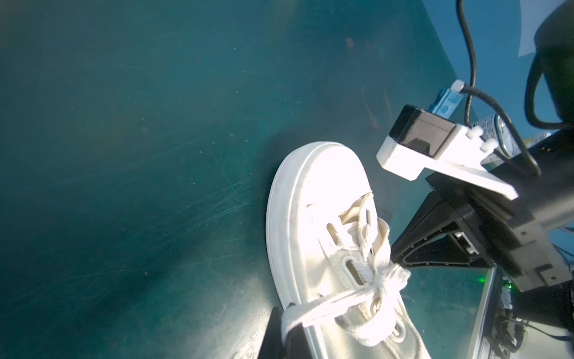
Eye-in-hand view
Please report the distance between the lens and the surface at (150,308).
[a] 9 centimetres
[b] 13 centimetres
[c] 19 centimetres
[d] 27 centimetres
[b]

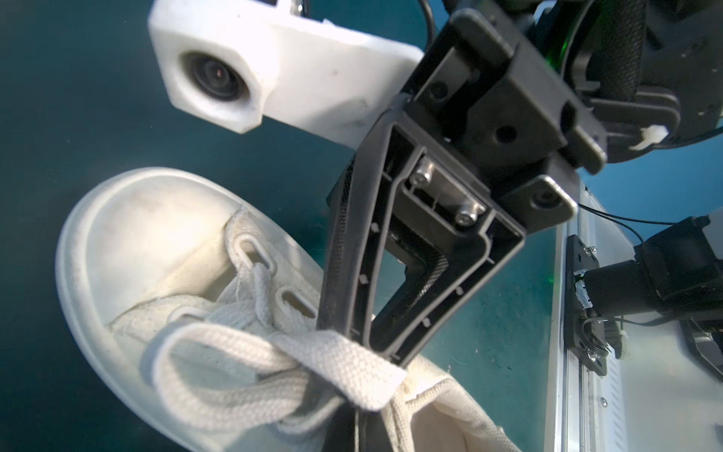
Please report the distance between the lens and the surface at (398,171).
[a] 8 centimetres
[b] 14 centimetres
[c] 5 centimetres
[a]

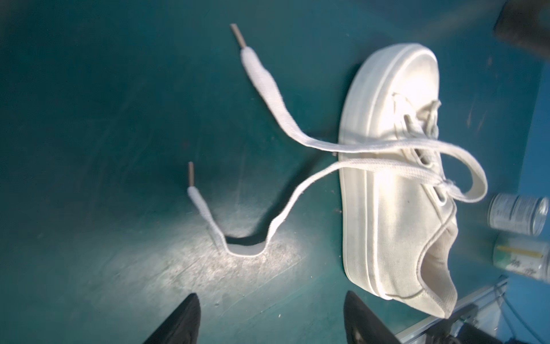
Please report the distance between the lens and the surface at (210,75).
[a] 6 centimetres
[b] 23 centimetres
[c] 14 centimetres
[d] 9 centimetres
[c]

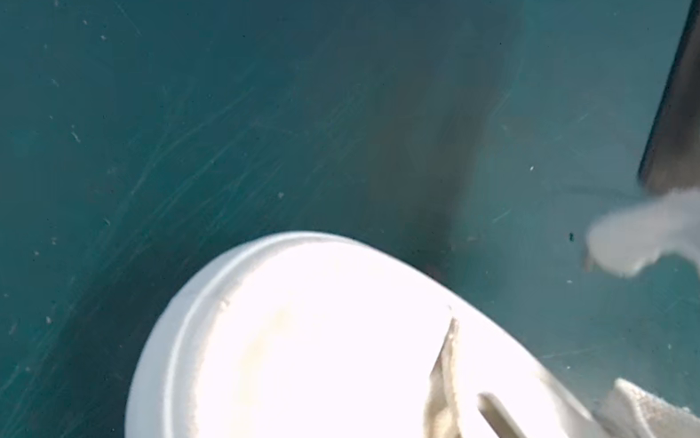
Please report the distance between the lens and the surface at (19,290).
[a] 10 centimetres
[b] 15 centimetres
[b]

